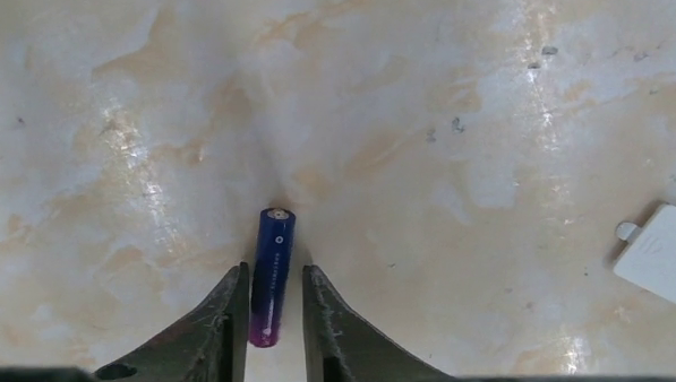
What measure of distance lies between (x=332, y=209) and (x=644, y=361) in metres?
0.110

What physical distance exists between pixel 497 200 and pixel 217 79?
0.277 ft

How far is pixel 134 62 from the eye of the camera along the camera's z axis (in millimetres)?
128

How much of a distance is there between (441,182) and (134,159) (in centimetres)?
8.8

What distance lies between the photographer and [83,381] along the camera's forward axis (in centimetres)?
3.3

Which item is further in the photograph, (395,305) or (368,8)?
(395,305)

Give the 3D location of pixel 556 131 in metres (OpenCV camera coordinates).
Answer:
(0.057, -0.016, 0.136)

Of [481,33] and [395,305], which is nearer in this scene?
[481,33]

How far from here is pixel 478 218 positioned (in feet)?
0.474

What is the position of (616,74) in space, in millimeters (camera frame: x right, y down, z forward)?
(70, -30, 132)

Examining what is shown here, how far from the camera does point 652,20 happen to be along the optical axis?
0.128m

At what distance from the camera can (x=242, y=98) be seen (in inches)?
5.19

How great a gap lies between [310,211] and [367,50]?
0.047 metres

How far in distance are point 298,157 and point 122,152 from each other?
5.1cm

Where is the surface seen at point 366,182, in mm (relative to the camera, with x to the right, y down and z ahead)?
(8, -2, 140)

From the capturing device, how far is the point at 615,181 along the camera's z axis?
141mm

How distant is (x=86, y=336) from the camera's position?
0.157 meters

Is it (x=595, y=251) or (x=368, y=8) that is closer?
(x=368, y=8)

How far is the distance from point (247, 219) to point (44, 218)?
64mm

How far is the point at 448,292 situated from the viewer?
152 millimetres

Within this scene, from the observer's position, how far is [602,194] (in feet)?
0.468
